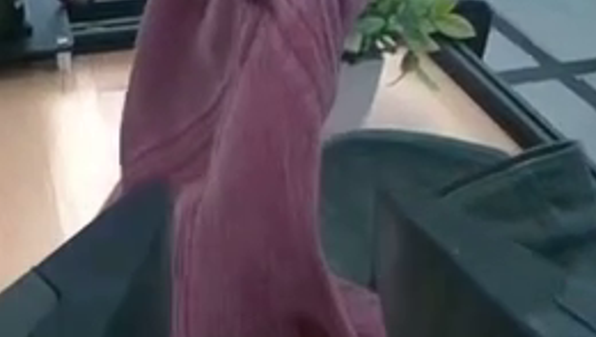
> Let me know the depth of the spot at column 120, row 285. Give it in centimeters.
7.2 cm.
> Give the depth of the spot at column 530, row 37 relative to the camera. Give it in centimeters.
249.8 cm.
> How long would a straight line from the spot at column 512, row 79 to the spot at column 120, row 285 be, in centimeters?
233.1 cm.
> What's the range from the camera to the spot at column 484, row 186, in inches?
18.0 in.
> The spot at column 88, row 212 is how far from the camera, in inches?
18.4 in.
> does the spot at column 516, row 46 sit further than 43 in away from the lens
Yes.
